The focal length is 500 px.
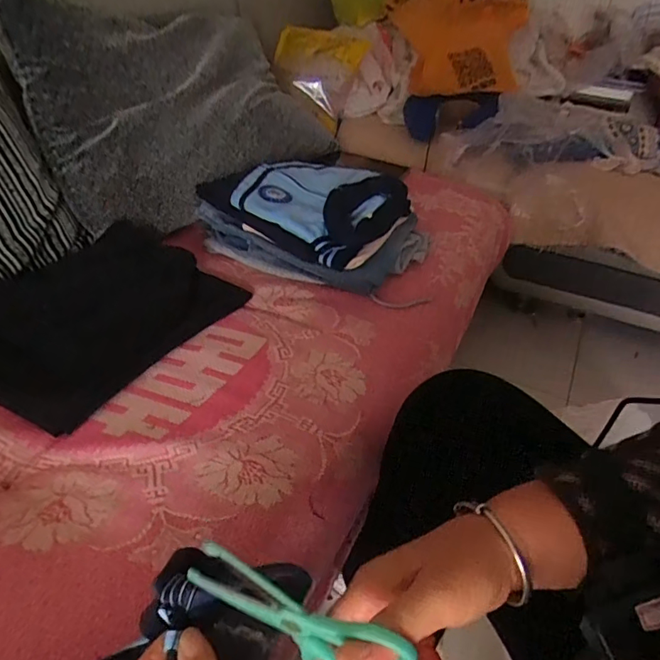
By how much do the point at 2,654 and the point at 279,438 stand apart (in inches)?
11.45

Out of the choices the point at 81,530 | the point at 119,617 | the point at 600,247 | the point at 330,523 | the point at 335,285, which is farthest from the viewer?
the point at 600,247

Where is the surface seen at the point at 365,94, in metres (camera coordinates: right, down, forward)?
(0.099, -0.648, 1.419)

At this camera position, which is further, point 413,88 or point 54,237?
point 413,88

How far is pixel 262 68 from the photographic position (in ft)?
3.805

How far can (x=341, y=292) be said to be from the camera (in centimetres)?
76.3

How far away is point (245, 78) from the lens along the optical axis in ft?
3.461

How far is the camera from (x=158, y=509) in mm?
467

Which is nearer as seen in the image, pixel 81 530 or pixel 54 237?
pixel 81 530

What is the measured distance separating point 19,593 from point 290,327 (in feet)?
1.365

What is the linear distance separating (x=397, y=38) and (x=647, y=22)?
2.768 ft

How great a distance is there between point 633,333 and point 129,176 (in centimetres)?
127.0

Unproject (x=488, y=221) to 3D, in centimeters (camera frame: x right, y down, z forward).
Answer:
(33.6, -22.7, 107.4)

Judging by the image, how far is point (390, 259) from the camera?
2.625 feet

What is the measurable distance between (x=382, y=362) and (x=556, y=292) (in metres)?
0.878

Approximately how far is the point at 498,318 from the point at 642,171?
49.5 centimetres

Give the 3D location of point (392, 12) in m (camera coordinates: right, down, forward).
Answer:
(0.171, -0.870, 1.421)

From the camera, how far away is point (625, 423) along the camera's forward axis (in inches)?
41.30

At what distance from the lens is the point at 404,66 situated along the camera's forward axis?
142.4cm

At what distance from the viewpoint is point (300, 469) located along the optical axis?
1.718 ft

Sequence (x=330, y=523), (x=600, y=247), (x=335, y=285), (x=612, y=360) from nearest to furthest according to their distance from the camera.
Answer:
(x=330, y=523) → (x=335, y=285) → (x=600, y=247) → (x=612, y=360)

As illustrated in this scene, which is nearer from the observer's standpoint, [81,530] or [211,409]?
[81,530]

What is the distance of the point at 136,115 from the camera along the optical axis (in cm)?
83.2
